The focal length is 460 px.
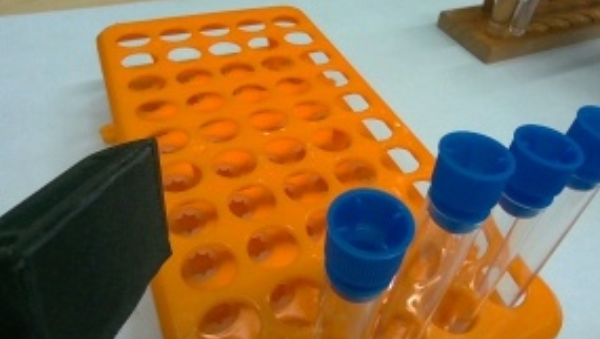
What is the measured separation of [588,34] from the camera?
1.286 ft

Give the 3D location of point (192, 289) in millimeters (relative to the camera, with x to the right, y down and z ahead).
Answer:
(-33, 38, 151)

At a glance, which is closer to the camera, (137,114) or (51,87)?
(137,114)

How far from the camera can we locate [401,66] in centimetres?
34.5

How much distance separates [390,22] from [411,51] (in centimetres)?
5.0

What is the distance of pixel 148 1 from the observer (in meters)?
0.437

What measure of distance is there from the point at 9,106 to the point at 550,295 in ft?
0.994

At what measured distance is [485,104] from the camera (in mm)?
316

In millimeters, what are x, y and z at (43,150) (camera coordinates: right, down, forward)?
(-139, -11, 262)

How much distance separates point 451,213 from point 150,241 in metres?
0.060

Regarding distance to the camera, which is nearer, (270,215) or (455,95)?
(270,215)

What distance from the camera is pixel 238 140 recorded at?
202 mm

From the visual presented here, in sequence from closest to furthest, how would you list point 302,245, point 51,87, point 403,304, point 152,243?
point 152,243
point 403,304
point 302,245
point 51,87

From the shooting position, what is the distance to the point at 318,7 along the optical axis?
1.340 feet

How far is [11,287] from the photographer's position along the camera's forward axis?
0.058m

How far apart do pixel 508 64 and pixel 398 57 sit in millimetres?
93

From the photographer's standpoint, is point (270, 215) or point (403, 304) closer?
point (403, 304)

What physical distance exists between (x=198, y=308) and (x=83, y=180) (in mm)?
84

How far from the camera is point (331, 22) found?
390mm

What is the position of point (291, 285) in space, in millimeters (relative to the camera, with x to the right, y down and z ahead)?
(-2, 38, 156)

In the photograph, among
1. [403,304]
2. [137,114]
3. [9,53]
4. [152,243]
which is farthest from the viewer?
[9,53]

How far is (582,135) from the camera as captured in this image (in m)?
0.108
